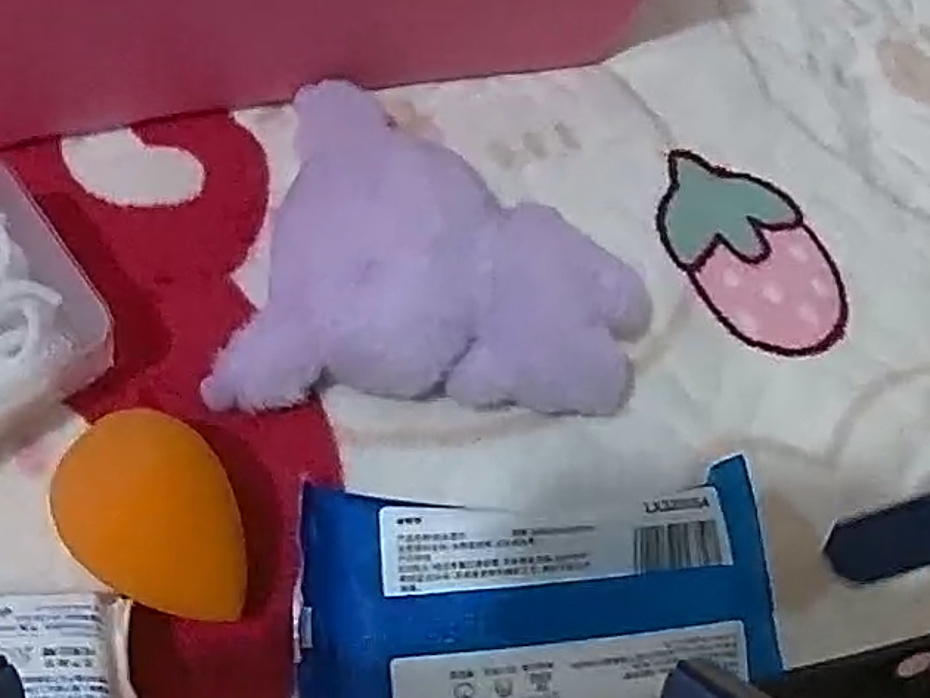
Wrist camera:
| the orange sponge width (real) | 4.1 centimetres |
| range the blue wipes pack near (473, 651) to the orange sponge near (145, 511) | 8.1 centimetres |
